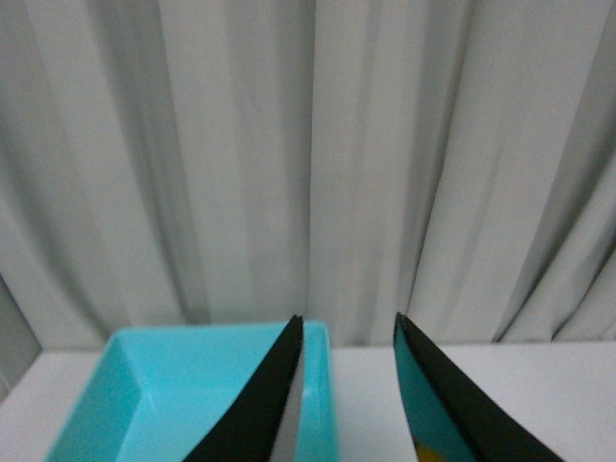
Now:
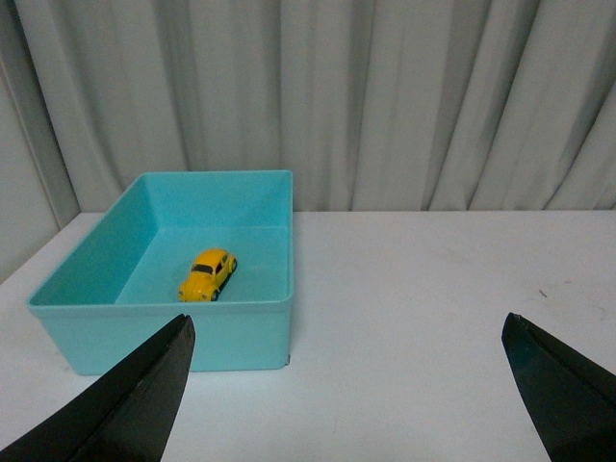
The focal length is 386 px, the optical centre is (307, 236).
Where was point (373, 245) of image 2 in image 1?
hidden
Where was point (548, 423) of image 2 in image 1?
on the gripper
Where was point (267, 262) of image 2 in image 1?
hidden
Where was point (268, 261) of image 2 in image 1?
hidden
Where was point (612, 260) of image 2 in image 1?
out of view
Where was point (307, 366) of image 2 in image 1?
out of view
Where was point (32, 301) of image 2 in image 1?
out of view
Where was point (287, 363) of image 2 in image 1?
out of view
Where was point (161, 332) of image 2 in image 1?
on the gripper
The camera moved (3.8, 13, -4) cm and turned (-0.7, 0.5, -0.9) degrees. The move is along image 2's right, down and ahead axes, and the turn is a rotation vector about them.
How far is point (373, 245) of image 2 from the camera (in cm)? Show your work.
In image 1: hidden, so can't triangulate
Depth ≈ 62.1 cm
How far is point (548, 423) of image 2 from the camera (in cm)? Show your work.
In image 1: it moves with the camera, so can't triangulate
Depth ≈ 8.5 cm
